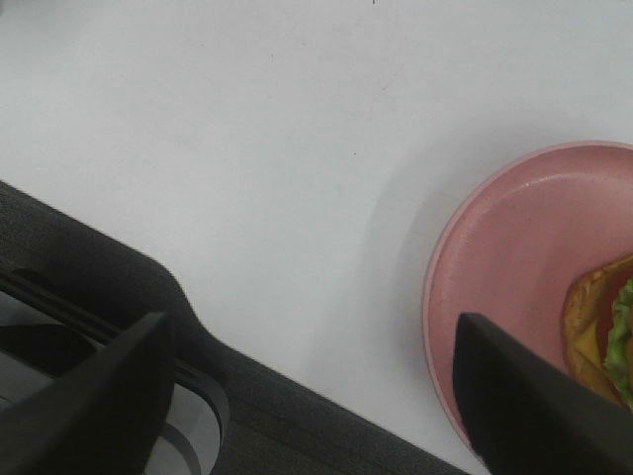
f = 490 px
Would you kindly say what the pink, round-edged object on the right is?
A plate
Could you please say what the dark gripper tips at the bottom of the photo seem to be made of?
They seem to be made of black plastic or rubber.
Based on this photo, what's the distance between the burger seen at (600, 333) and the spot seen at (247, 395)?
65.4 cm
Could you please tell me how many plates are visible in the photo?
Just one
